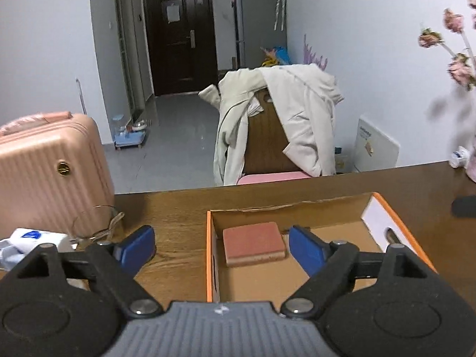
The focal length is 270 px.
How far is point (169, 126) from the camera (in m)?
3.187
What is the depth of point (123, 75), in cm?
309.0
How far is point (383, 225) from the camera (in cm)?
41.5
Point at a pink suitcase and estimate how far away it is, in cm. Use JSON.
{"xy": [41, 169], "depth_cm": 38.5}
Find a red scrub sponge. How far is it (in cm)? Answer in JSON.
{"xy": [248, 245], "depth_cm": 42.6}
